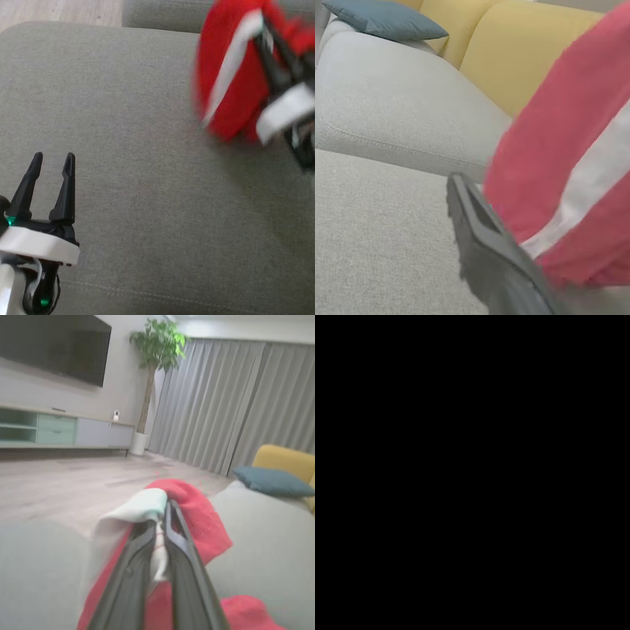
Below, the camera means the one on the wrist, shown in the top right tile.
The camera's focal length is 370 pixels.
The camera is separated from the blue pillow at pixel (383,17) by 1.64 meters.
The image puts the spot at (375,43) at a depth of 1.38 meters.
distance from the blue pillow at pixel (383,17) to the spot at (477,21) is roughly 0.43 meters
The spot at (418,190) sits 0.45 meters from the camera.
With the spot at (506,79) set to zero depth, the spot at (477,62) sits at 0.27 meters.
The straight-line distance between the spot at (418,190) and the spot at (342,295) is 0.20 meters.
